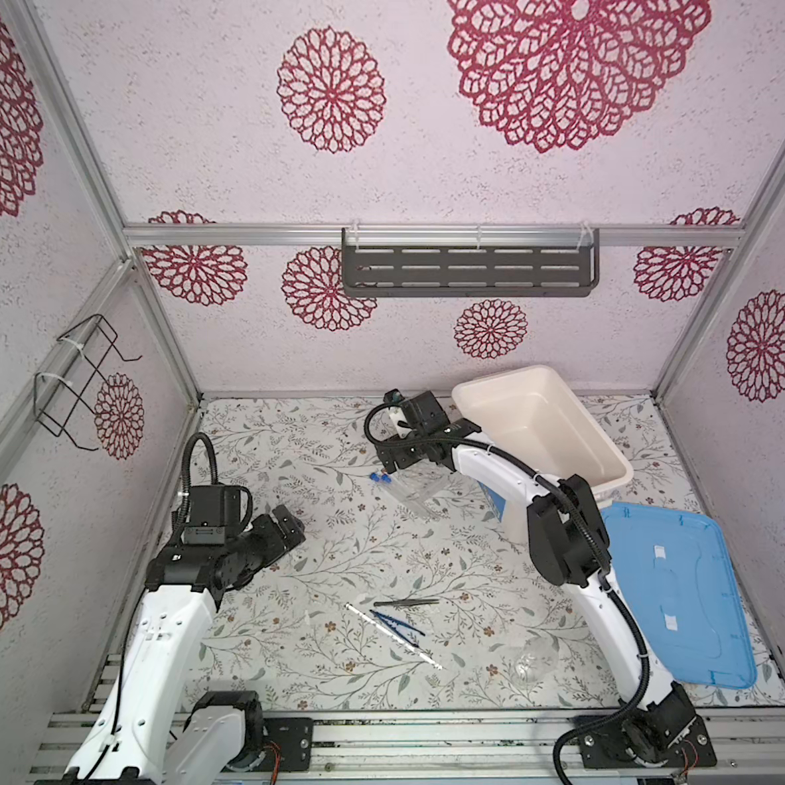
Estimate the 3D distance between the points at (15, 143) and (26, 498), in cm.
51.3
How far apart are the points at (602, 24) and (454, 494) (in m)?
0.816
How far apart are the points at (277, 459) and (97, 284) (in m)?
0.475
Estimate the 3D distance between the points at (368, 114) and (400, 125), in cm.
5.4
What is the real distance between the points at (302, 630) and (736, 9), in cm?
117.3
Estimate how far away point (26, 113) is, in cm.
73.2
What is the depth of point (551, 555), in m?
0.639
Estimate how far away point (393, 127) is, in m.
0.823
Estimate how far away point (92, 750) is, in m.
0.404
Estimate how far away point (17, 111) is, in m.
0.713
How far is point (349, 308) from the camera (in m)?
1.105
